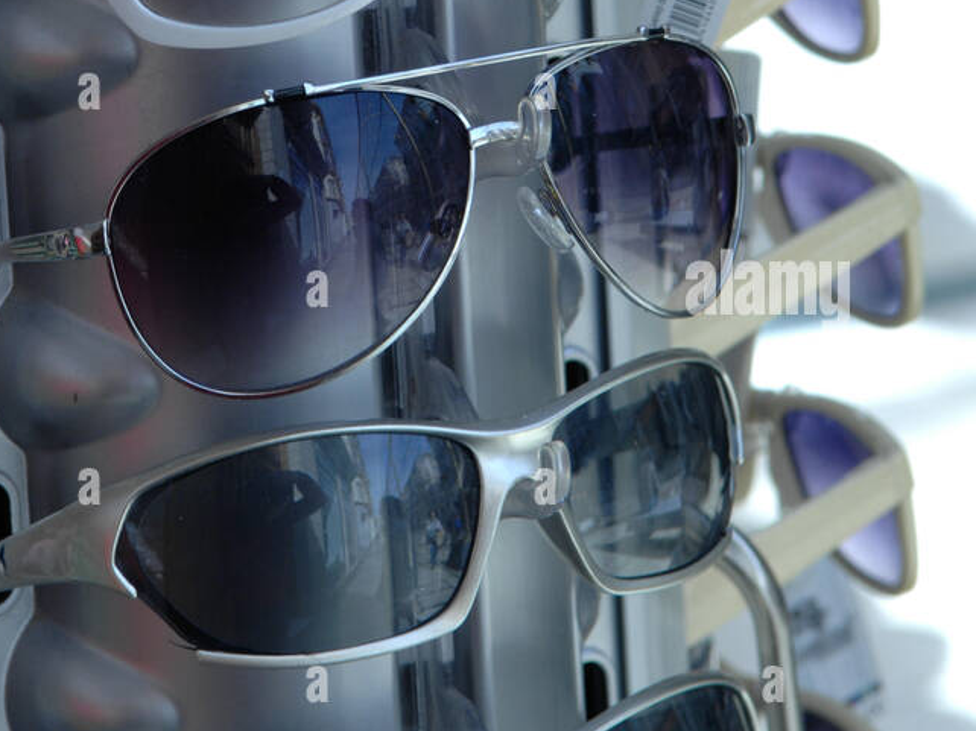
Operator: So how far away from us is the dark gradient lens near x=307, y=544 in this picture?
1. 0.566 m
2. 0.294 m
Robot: 1.
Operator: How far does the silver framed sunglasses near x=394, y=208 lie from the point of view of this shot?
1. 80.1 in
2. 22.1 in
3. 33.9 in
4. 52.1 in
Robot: 2.
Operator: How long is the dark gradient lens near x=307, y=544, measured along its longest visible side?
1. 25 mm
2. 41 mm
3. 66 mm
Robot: 3.
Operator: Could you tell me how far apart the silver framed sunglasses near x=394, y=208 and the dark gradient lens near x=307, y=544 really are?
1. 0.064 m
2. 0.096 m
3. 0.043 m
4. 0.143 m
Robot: 1.
